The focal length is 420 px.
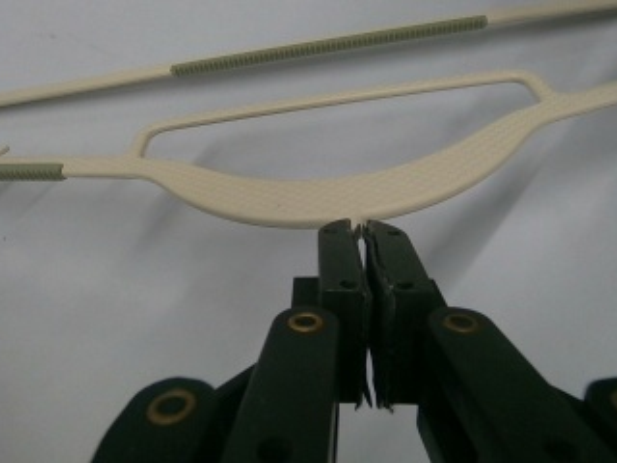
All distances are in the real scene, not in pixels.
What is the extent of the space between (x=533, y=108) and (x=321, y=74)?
10.6cm

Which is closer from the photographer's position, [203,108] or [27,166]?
[27,166]

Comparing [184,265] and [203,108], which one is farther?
[203,108]

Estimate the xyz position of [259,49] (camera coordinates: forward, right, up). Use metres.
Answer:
(0.210, -0.025, 0.091)

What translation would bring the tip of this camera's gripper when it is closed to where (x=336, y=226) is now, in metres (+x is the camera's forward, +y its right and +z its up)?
(-0.013, -0.005, 0.009)

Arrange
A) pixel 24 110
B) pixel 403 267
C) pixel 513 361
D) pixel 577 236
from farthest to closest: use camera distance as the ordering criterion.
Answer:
pixel 24 110 → pixel 577 236 → pixel 403 267 → pixel 513 361

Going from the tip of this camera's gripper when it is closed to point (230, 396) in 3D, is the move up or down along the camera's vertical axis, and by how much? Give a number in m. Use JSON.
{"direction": "down", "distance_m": 0.019}

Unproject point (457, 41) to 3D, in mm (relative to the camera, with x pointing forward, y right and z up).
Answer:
(201, 73, 92)

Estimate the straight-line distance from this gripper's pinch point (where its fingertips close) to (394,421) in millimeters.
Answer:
68

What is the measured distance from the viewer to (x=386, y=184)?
109 millimetres

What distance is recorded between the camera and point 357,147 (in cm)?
18.5

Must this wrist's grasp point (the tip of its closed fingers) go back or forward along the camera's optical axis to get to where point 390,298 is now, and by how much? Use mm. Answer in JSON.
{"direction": "back", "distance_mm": 36}

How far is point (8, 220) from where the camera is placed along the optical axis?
0.634 feet

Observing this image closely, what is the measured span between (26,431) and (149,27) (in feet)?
0.66

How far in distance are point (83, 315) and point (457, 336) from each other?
0.514ft

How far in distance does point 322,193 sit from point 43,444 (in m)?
0.14

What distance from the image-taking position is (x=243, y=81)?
20.7 centimetres

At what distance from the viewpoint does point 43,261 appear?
0.18 m

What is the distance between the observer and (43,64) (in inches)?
9.01

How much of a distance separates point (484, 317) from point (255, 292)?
0.353ft

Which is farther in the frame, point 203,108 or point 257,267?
point 203,108

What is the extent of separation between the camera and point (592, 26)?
194 mm

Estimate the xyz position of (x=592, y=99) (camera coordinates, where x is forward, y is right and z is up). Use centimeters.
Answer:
(13.3, 9.2, 4.3)

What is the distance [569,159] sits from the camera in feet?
0.56

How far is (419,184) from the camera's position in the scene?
107 millimetres

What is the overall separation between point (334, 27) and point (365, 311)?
0.591ft

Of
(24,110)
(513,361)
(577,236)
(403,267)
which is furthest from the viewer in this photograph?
(24,110)
